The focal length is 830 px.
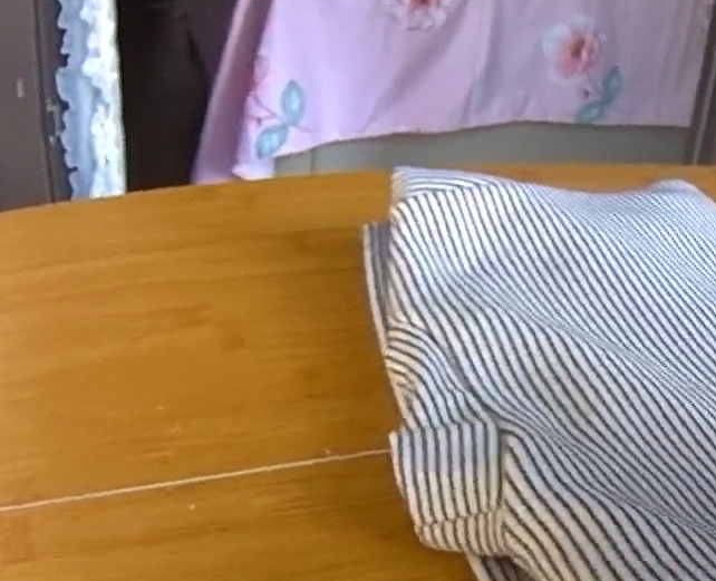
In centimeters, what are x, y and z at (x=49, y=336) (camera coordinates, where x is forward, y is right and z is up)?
(35.0, -13.7, -1.5)

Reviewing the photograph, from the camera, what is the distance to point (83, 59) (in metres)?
0.854

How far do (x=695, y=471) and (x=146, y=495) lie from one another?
172 millimetres

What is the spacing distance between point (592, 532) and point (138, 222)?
0.332 m

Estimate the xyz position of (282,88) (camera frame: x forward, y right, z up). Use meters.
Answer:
(1.294, -0.127, 0.320)

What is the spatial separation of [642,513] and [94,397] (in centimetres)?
20.9

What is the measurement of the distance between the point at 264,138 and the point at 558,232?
103.1 centimetres

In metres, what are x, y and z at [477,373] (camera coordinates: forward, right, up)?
(0.260, 0.038, -0.026)

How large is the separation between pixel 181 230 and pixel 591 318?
0.783 ft

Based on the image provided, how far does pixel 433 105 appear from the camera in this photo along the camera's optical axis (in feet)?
4.527

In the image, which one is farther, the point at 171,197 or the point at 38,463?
the point at 171,197

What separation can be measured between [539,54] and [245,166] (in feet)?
1.741

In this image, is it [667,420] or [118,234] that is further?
[118,234]

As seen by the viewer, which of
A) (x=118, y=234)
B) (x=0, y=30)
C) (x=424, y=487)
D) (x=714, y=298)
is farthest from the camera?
(x=0, y=30)

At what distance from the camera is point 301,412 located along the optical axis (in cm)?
30.2

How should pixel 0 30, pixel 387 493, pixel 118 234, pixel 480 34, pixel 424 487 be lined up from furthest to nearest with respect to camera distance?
pixel 480 34 → pixel 0 30 → pixel 118 234 → pixel 387 493 → pixel 424 487

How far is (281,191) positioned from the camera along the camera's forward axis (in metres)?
0.489

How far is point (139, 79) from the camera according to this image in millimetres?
2611

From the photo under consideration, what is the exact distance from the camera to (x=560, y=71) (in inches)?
55.75

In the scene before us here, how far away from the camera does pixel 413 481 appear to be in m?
0.231

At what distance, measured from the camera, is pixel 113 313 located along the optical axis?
0.365m

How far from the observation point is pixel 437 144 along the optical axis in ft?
4.665

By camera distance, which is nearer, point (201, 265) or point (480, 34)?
point (201, 265)
